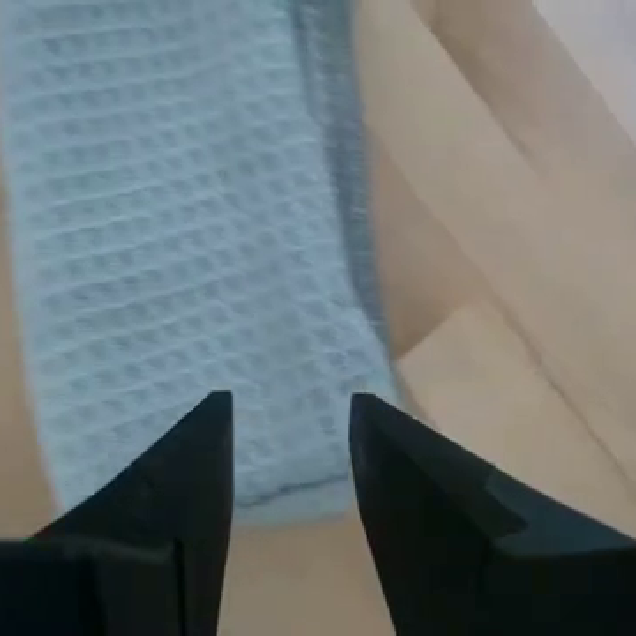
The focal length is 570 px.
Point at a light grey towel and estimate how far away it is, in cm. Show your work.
Pixel: (175, 105)
Endpoints: (16, 275), (368, 234)
Apparent size = sqrt((368 - 16)^2 + (275 - 234)^2) = 354 px
Real size ≈ 11.1 cm
Depth = focal length * real size / apparent size = 570 * 11.1 / 354 = 17.9 cm
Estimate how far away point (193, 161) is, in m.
0.169
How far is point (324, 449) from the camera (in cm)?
16.2
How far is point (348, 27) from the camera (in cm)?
20.2
